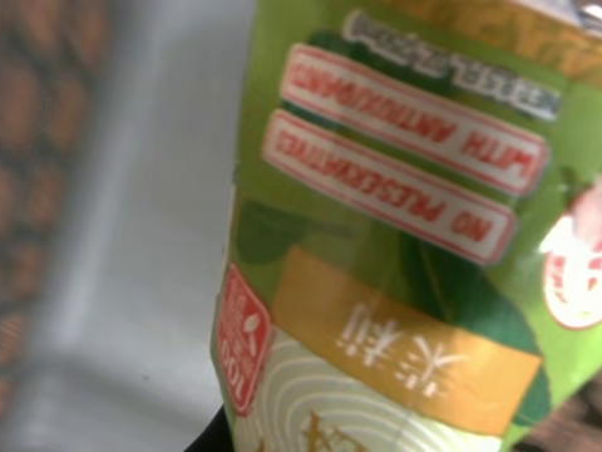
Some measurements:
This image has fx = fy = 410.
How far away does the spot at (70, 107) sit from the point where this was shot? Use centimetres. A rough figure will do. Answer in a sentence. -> Looking through the camera, the spot at (70, 107) is about 17 cm away.
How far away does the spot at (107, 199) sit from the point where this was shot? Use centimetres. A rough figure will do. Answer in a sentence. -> Looking through the camera, the spot at (107, 199) is about 20 cm away.
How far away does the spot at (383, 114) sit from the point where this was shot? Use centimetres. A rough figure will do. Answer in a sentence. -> Looking through the camera, the spot at (383, 114) is about 6 cm away.
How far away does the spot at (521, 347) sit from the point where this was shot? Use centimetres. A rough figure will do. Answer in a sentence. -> Looking through the camera, the spot at (521, 347) is about 6 cm away.
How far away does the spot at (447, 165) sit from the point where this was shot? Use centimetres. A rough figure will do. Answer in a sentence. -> Looking through the camera, the spot at (447, 165) is about 5 cm away.
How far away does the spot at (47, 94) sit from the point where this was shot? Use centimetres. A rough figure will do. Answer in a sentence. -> Looking through the camera, the spot at (47, 94) is about 16 cm away.
